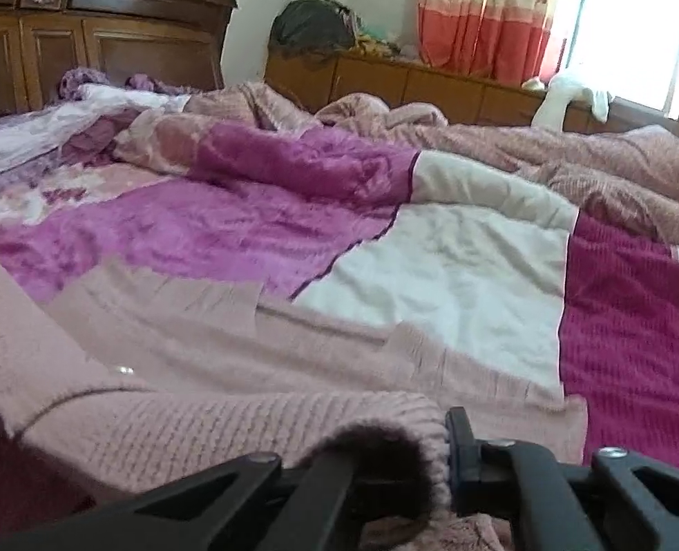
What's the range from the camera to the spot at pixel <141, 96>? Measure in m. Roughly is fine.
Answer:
Roughly 1.4 m
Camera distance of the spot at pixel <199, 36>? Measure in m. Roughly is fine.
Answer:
Roughly 1.9 m
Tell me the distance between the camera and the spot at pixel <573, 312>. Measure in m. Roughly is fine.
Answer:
Roughly 0.6 m
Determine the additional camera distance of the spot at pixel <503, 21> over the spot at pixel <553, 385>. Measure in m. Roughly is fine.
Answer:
Roughly 1.8 m
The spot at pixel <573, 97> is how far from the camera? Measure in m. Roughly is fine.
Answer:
Roughly 2.1 m
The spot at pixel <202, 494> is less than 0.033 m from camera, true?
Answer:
No
